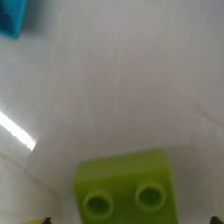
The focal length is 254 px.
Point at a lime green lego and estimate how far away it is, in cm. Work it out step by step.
Location: (128, 204)
Edge pixels: (80, 213), (175, 199)
Span in the image = √((175 − 80)² + (213 − 199)²) = 96 px
Physical span ≈ 3.1 cm
Distance = focal length × physical span ÷ span in the image = 254 × 3.1 ÷ 96 = 8.2 cm
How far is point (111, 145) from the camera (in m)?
0.095
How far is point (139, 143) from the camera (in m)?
0.095
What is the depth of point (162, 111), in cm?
9.2
